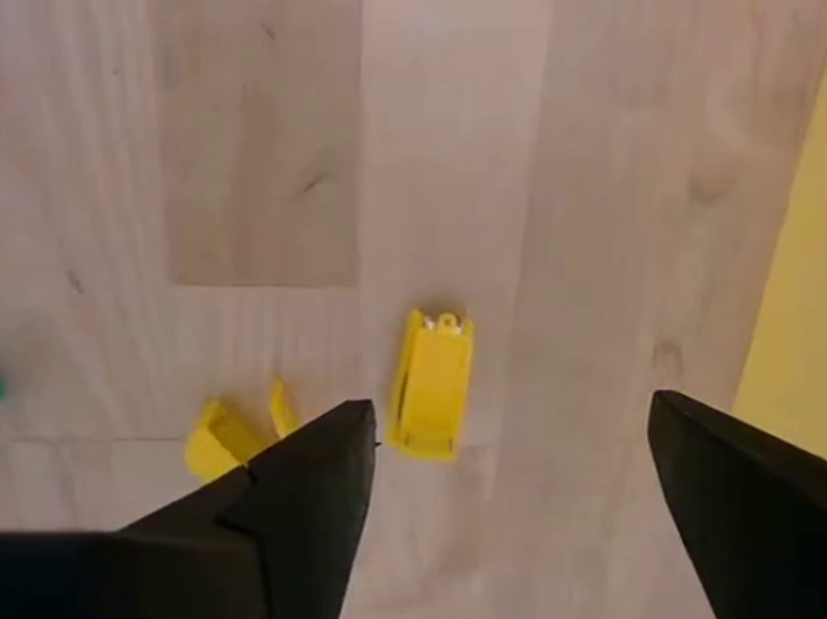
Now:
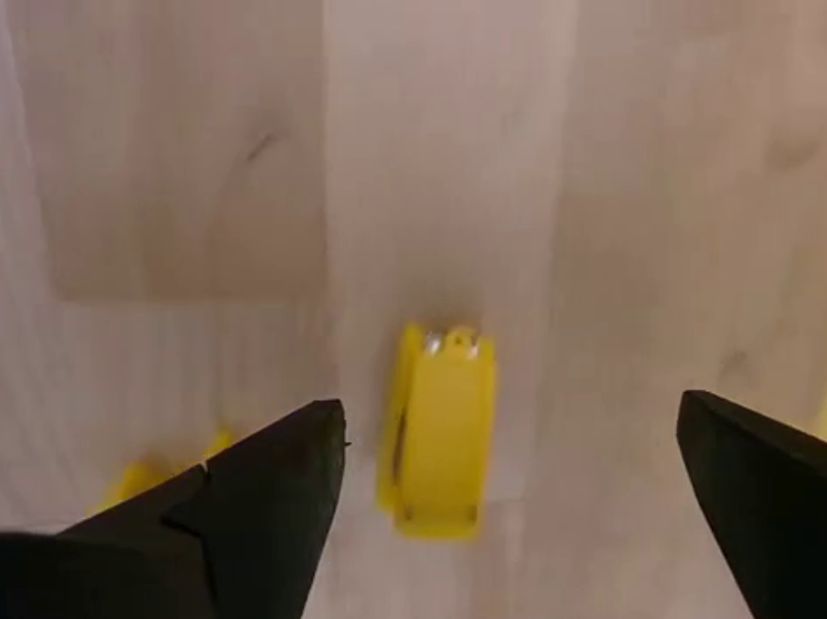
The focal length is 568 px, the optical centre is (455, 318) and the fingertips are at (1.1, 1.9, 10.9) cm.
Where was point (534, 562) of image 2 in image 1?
[503, 497]
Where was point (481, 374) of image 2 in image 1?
[463, 346]
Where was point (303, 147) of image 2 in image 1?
[344, 183]
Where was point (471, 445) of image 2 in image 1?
[454, 396]
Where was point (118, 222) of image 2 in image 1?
[215, 231]
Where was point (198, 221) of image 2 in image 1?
[268, 230]
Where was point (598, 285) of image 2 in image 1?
[556, 287]
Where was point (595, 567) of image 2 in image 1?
[553, 502]
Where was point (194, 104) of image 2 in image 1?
[272, 151]
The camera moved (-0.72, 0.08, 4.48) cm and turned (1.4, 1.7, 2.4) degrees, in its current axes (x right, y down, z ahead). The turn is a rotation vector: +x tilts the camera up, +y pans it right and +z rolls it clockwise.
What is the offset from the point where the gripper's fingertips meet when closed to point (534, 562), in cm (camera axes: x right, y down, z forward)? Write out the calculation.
In image 1: (503, 497)
Lens distortion: small
With the camera's turn undone = (503, 497) rotated by (-1.4, -1.7, -2.4) degrees = (494, 510)
Shift in y = 510 - 562 = -52 px
Pixels from centre = 510 - 318 = 192 px
Depth = (focal length * move down - pixels from centre * move ahead) / shift = (568 * 0.08 - 192 * 4.48) / (-52) = (45.44 - 860.16) / (-52) = -814.72 / (-52) = 15.7 cm
Right of the camera = (x - centre x) * depth / focal length = (534 - 455) * 15.7 / 568 = 2.2 cm
Down from the camera = (y - centre y) * depth / focal length = (562 - 318) * 15.7 / 568 = 6.7 cm
From the fingertips = (right, down, depth) - fingertips = (2.2, 6.7, 15.7) - (1.1, 1.9, 10.9) = (1.1, 4.8, 4.8) cm
Is that point where the fingertips would close? no
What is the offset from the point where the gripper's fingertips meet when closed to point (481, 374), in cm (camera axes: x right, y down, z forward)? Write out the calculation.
In image 1: (463, 346)
Lens distortion: small
With the camera's turn undone = (463, 346) rotated by (-1.4, -1.7, -2.4) degrees = (448, 360)
Shift in x = 448 - 481 = -33 px
Pixels from centre = 448 - 455 = -7 px
Depth = (focal length * move right - pixels from centre * move ahead) / shift = (568 * (-0.72) - (-7) * 4.48) / (-33) = (-408.96 - (-31.36)) / (-33) = -377.6 / (-33) = 11.4 cm
Right of the camera = (x - centre x) * depth / focal length = (481 - 455) * 11.4 / 568 = 0.5 cm
Down from the camera = (y - centre y) * depth / focal length = (374 - 318) * 11.4 / 568 = 1.1 cm
From the fingertips = (right, down, depth) - fingertips = (0.5, 1.1, 11.4) - (1.1, 1.9, 10.9) = (-0.6, -0.8, 0.5) cm
Is that point where the fingertips would close? maybe
